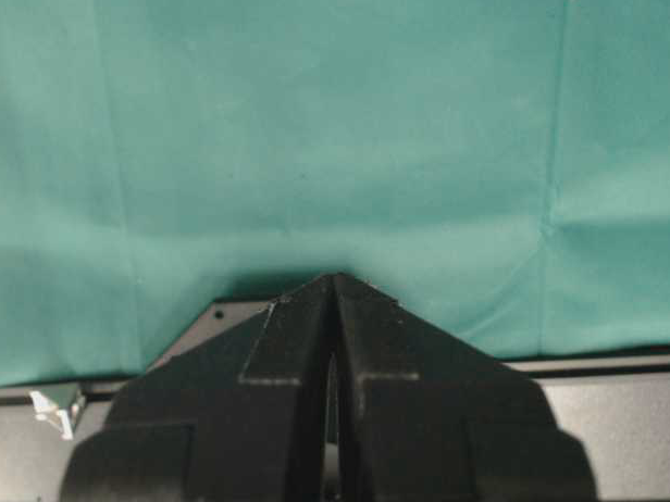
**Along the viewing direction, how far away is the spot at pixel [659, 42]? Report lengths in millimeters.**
Roughly 369 mm.

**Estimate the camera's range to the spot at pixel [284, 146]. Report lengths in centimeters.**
The camera is 39.7 cm from the spot at pixel [284, 146].

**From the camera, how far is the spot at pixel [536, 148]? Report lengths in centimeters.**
About 39.1 cm from the camera.

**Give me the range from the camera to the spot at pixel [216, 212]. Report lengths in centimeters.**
Close to 41.2 cm.

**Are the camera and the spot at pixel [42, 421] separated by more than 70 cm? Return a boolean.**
False

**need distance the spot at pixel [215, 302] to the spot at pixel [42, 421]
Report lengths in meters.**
Best guess: 0.158 m.

